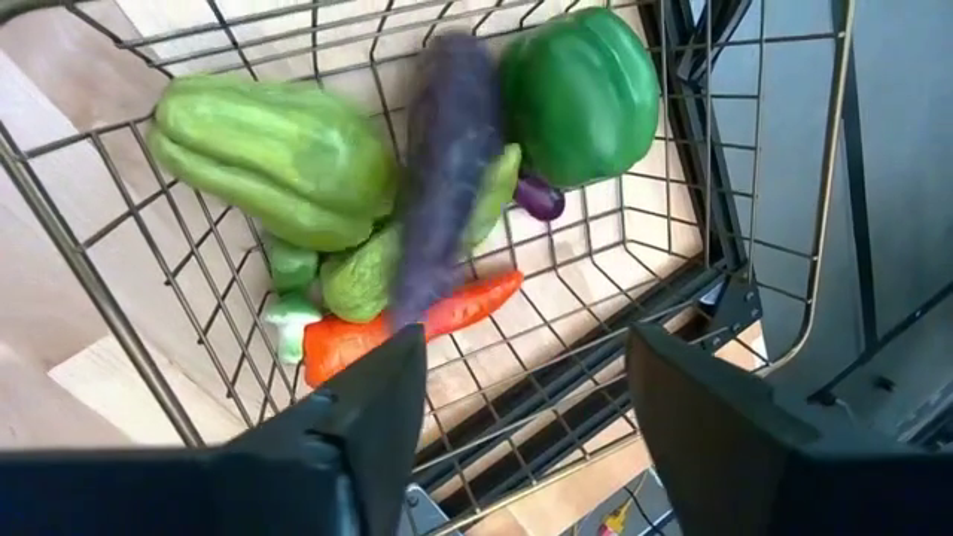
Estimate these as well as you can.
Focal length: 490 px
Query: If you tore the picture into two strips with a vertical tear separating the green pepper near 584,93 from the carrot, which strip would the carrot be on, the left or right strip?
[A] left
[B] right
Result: A
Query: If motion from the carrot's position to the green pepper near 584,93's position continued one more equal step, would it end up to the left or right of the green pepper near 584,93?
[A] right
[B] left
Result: A
